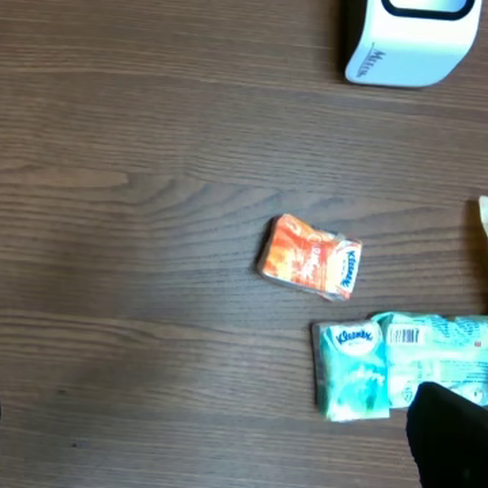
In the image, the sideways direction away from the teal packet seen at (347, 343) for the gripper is left.
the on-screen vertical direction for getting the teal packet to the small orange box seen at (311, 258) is up
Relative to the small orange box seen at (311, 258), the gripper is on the left.
